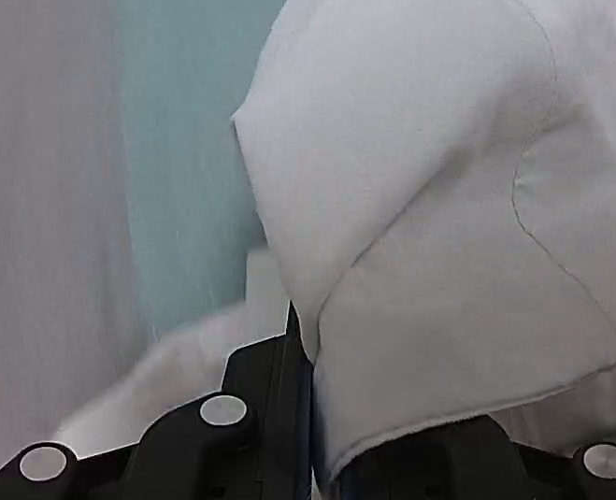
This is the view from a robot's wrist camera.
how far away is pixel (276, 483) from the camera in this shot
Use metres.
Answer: About 0.07 metres
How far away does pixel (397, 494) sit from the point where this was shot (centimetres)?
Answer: About 7 centimetres
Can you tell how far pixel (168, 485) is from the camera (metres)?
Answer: About 0.07 metres
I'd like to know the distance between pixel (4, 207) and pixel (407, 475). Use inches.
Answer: About 13 inches
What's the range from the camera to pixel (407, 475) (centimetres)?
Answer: About 7 centimetres
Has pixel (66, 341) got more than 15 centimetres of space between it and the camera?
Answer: Yes
